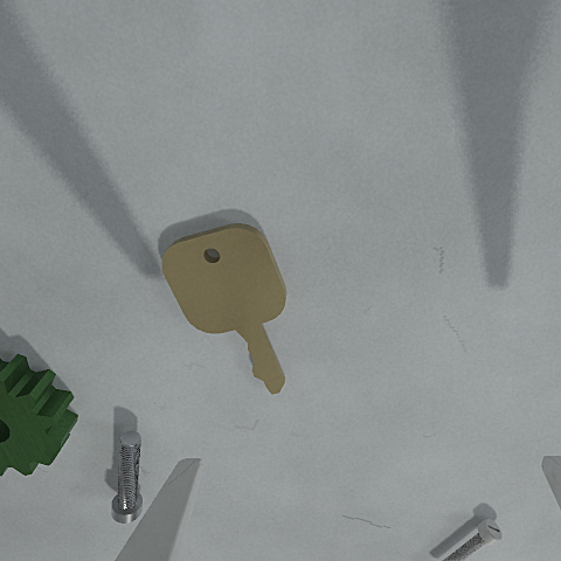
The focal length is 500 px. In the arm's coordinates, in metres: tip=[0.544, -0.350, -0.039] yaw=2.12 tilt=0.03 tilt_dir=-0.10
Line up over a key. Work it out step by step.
Key: pixel (230, 289)
Spot straight below the gripper: (367, 380)
Offset right in the picture: about -0.036 m
Offset up in the picture: about 0.031 m
Picture right, in the arm's axes = (cos(yaw), sin(yaw)) = (cos(2.12), sin(2.12)) = (-0.522, 0.853)
Picture up, in the arm's axes = (-sin(yaw), cos(yaw)) = (-0.853, -0.522)
Move = offset right * picture right + offset up * picture up = -0.036 * (-0.522, 0.853) + 0.031 * (-0.853, -0.522) = (-0.008, -0.047) m
Goal = tip + move = (0.544, -0.350) + (-0.008, -0.047) = (0.536, -0.397) m
Distance to move = sqrt((-0.008)^2 + (-0.047)^2) = 0.048 m
Lined up before moving (within 0.02 m)? 0.048 >= 0.02, so no
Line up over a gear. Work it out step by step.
Gear: pixel (19, 408)
Spot straight below the gripper: (367, 380)
Offset right in the picture: about -0.094 m
Offset up in the picture: about -0.002 m
Picture right, in the arm's axes = (cos(yaw), sin(yaw)) = (cos(2.12), sin(2.12)) = (-0.522, 0.853)
Picture up, in the arm's axes = (-sin(yaw), cos(yaw)) = (-0.853, -0.522)
Move = offset right * picture right + offset up * picture up = -0.094 * (-0.522, 0.853) + (-0.002) * (-0.853, -0.522) = (0.051, -0.079) m
Goal = tip + move = (0.544, -0.350) + (0.051, -0.079) = (0.595, -0.429) m
Distance to move = sqrt(0.051^2 + (-0.079)^2) = 0.094 m
Lined up before moving (within 0.02 m)? 0.094 >= 0.02, so no
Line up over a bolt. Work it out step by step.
Bolt: pixel (483, 535)
Spot straight below the gripper: (367, 380)
Offset right in the picture: about 0.040 m
Offset up in the picture: about -0.060 m
Picture right, in the arm's axes = (cos(yaw), sin(yaw)) = (cos(2.12), sin(2.12)) = (-0.522, 0.853)
Picture up, in the arm's axes = (-sin(yaw), cos(yaw)) = (-0.853, -0.522)
Move = offset right * picture right + offset up * picture up = 0.040 * (-0.522, 0.853) + (-0.060) * (-0.853, -0.522) = (0.030, 0.065) m
Goal = tip + move = (0.544, -0.350) + (0.030, 0.065) = (0.574, -0.285) m
Distance to move = sqrt(0.030^2 + 0.065^2) = 0.072 m
Lined up before moving (within 0.02 m)? 0.072 >= 0.02, so no
